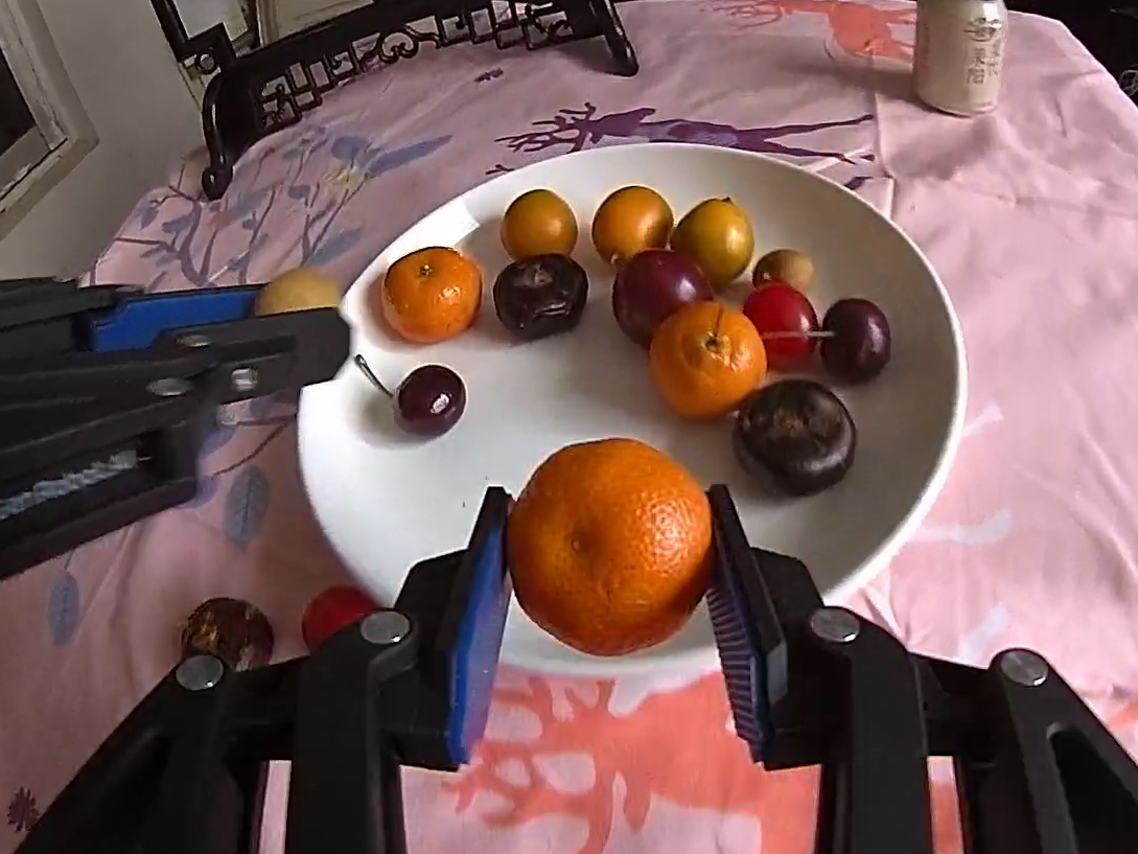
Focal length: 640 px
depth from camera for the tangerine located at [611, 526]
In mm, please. 99 mm
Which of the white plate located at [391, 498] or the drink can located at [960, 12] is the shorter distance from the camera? the white plate
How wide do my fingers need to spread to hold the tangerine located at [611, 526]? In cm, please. 3.4 cm
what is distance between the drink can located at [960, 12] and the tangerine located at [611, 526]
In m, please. 0.395 m
